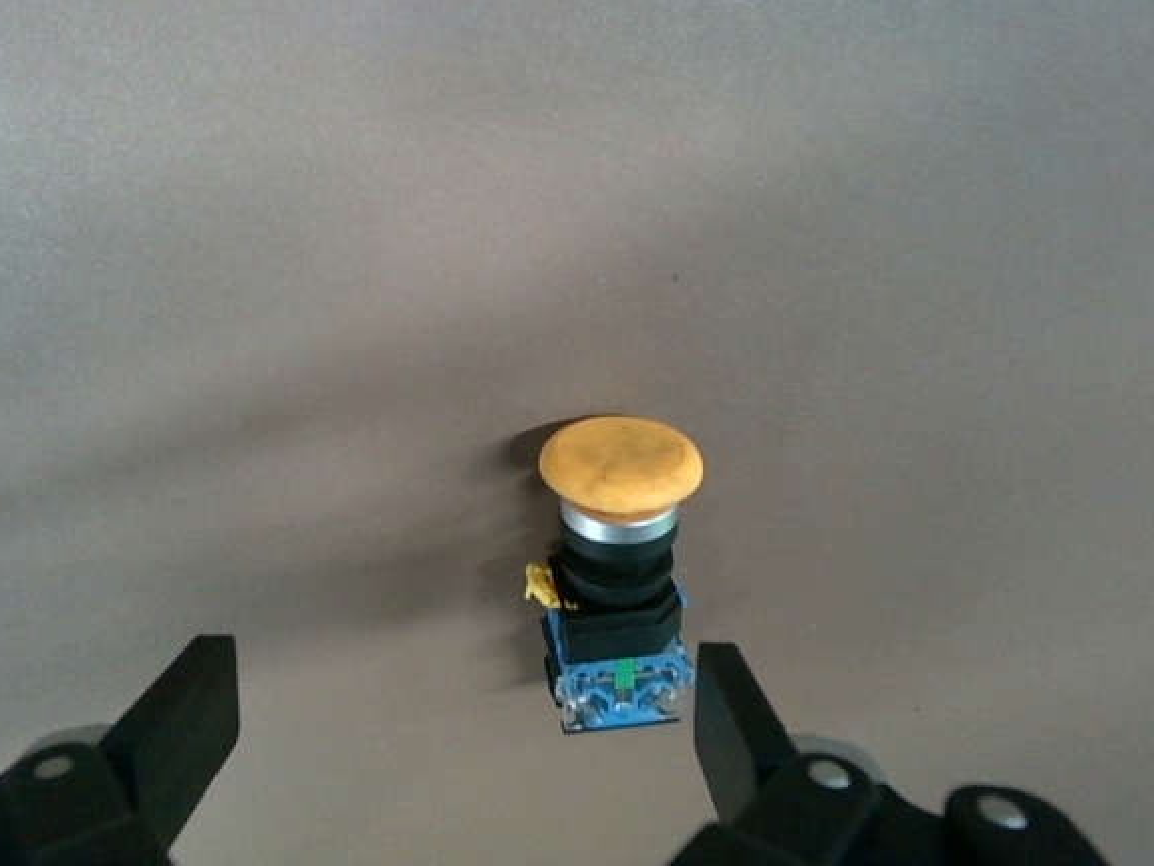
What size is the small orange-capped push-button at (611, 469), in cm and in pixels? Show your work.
Actual size ≈ 3.7 cm
Edges: (540, 469), (701, 469)
Apparent size = 701 − 540 = 161 px
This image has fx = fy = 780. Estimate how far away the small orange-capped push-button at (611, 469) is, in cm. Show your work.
Distance = focal length × actual size ÷ apparent size = 780 × 3.7 ÷ 161 = 17.9 cm
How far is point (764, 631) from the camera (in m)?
0.235
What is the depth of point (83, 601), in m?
0.203
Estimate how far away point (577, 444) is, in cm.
18.8
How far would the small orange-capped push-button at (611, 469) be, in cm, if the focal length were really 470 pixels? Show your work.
Distance = focal length × actual size ÷ apparent size = 470 × 3.7 ÷ 161 = 10.8 cm
